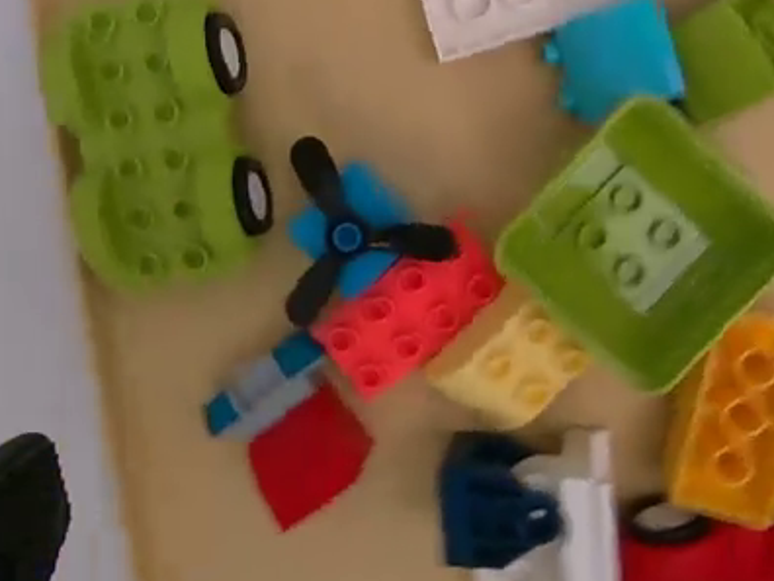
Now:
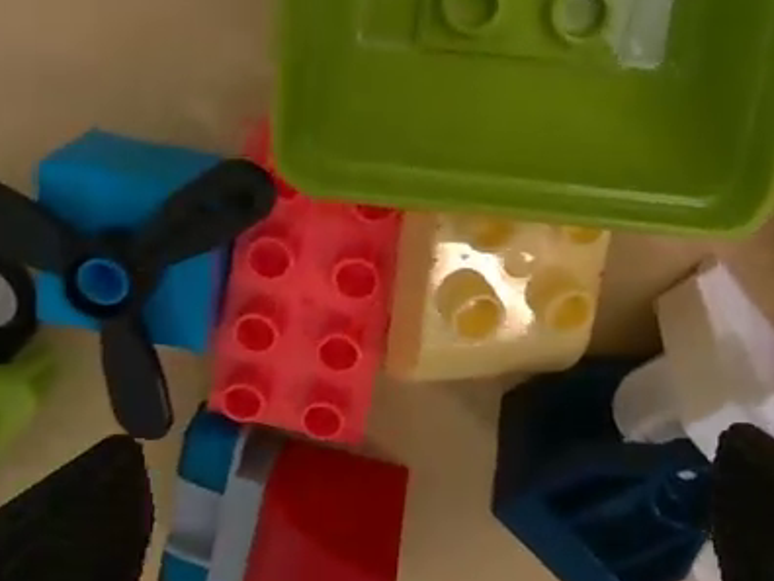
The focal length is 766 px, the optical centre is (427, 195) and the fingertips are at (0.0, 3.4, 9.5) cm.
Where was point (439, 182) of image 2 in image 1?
[544, 296]
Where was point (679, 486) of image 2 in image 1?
[533, 515]
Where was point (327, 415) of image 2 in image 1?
[373, 376]
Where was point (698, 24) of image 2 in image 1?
[672, 309]
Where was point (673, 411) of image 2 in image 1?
[554, 476]
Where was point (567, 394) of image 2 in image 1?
[496, 446]
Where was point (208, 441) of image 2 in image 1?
[302, 348]
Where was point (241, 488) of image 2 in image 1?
[300, 384]
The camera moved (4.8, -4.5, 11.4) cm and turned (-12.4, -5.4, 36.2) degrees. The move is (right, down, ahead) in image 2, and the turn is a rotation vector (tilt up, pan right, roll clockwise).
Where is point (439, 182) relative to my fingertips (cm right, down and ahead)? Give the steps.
Match in image 1: (544, 296)
Lens distortion: small
Corrected for the turn = (544, 296) rotated by (12.4, 5.4, -36.2) degrees = (602, 27)
Shift in x = 602 − 439 = 163 px
Pixels from centre = 602 − 427 = 175 px
Depth = (focal length × move right − pixels from centre × move ahead) ÷ shift = (766 × 4.8 − 175 × 11.4) ÷ 163 = (3676.8 − 1995) ÷ 163 = 1681.8 ÷ 163 = 10.3 cm
Right of the camera = (x − centre x) × depth ÷ focal length = (439 − 427) × 10.3 ÷ 766 = 0.2 cm
Down from the camera = (y − centre y) × depth ÷ focal length = (182 − 195) × 10.3 ÷ 766 = -0.2 cm
Offset = (right, down, depth) − fingertips = (0.2, -0.2, 10.3) − (0.0, 3.4, 9.5) = (0.2, -3.6, 0.8) cm
Between the fingers? no
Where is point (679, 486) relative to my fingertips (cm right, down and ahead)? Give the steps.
Match in image 1: (533, 515)
Lens distortion: small
Corrected for the turn = (533, 515) rotated by (12.4, 5.4, -36.2) degrees = (712, 210)
Shift in y = 210 − 486 = -276 px
Pixels from centre = 210 − 195 = 15 px
Depth = (focal length × move down − pixels from centre × move ahead) ÷ shift = (766 × (-4.5) − 15 × 11.4) ÷ (-276) = (-3447 − 171) ÷ (-276) = -3618 ÷ (-276) = 13.1 cm
Right of the camera = (x − centre x) × depth ÷ focal length = (679 − 427) × 13.1 ÷ 766 = 4.3 cm
Down from the camera = (y − centre y) × depth ÷ focal length = (486 − 195) × 13.1 ÷ 766 = 5.0 cm
Offset = (right, down, depth) − fingertips = (4.3, 5.0, 13.1) − (0.0, 3.4, 9.5) = (4.3, 1.6, 3.6) cm
Between the fingers? no
